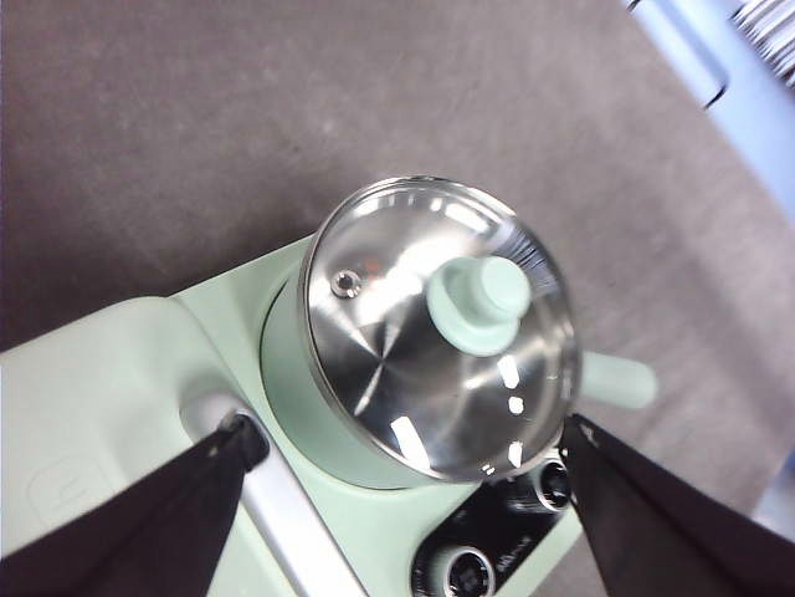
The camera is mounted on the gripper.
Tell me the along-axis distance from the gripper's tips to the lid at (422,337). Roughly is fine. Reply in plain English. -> 14 cm more.
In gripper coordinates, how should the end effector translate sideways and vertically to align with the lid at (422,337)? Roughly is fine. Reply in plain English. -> It's 1 cm right and 4 cm down in the gripper's frame.
